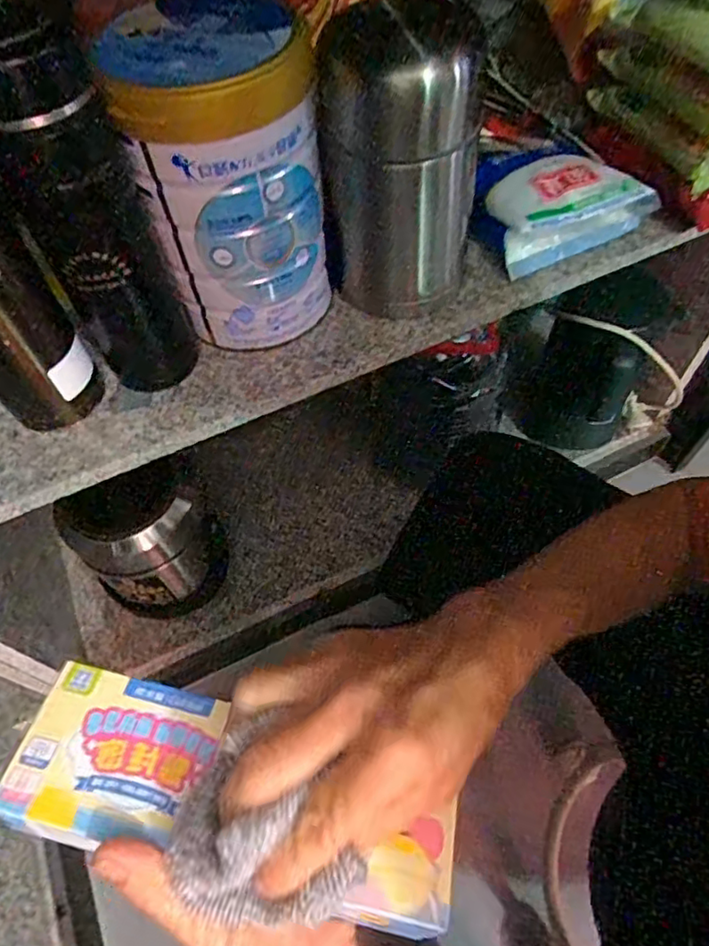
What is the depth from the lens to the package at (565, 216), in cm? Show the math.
Opposite edges: (472, 210), (658, 210)
Real size parallel to the image plane ~ 15.2 cm
Apparent size = 658 - 472 = 186 px
Focal length ~ 590 px
Depth = focal length * real size / apparent size = 590 * 15.2 / 186 = 48.2 cm
